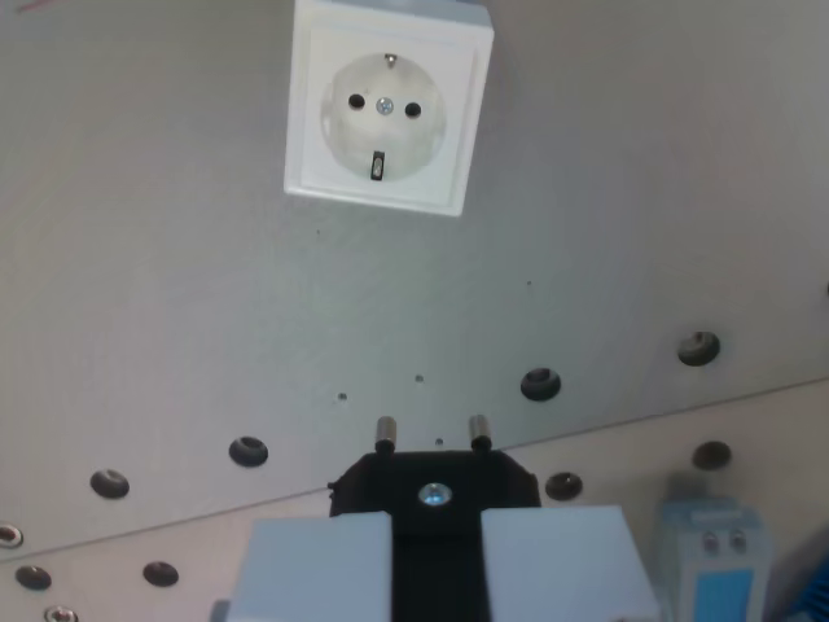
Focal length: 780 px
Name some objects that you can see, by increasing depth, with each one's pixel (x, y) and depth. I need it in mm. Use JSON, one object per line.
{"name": "white power socket", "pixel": [386, 96], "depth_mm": 260}
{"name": "metal screw", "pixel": [384, 105], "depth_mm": 263}
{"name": "white and blue device", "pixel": [714, 556], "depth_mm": 349}
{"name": "metal screw", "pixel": [737, 537], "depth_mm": 350}
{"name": "metal screw", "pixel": [710, 542], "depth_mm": 351}
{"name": "metal screw", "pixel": [11, 538], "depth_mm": 395}

